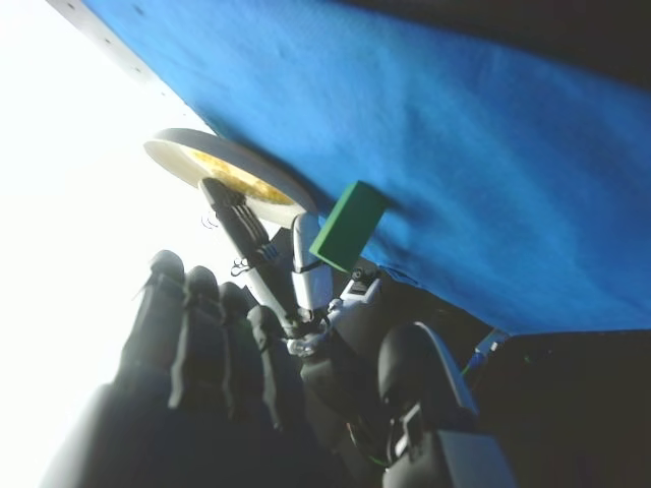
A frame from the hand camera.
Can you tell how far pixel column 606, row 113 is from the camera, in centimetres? 7.7 centimetres
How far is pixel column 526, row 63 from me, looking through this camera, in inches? 3.0 inches
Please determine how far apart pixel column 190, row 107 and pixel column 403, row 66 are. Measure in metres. 0.239 metres
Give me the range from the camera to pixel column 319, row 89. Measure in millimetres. 142 millimetres
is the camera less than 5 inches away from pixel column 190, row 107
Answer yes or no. no
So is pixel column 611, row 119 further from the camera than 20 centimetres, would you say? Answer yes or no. no
